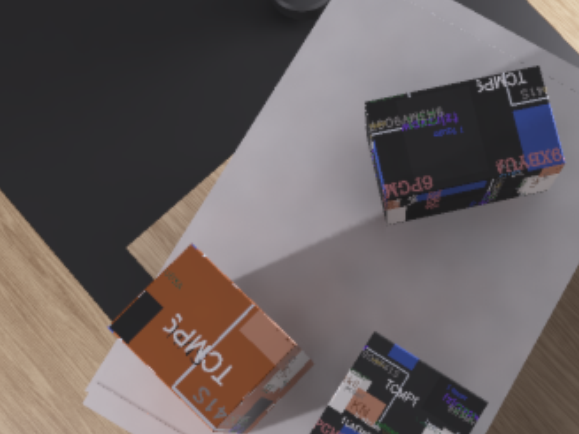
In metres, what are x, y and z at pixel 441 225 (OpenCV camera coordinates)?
(0.110, 0.006, 0.768)

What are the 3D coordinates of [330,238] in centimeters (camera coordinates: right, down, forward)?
(2.9, 1.5, 77.3)

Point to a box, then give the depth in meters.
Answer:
[211,344], 0.611 meters

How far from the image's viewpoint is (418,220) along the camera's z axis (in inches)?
30.31

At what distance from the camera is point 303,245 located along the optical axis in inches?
30.46

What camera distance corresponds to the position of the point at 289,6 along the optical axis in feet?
4.09

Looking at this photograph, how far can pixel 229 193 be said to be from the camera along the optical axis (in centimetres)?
78.6

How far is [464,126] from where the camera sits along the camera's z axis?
0.70 meters

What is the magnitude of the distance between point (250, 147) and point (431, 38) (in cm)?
15.9

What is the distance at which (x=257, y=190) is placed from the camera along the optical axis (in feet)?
2.58

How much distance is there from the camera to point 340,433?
0.54 m

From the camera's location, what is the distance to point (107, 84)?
4.208 feet
